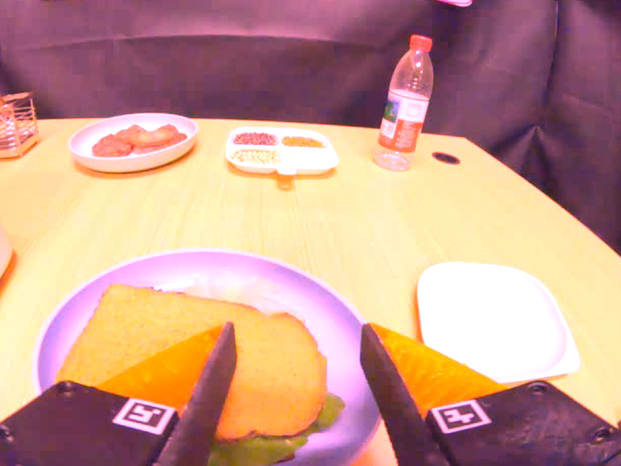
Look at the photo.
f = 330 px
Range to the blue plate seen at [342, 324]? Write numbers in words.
twenty-one centimetres
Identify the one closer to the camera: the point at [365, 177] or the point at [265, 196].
the point at [265, 196]
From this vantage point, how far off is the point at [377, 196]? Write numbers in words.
forty-three centimetres
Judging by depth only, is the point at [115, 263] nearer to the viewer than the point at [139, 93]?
yes
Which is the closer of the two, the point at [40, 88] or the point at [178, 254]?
the point at [178, 254]
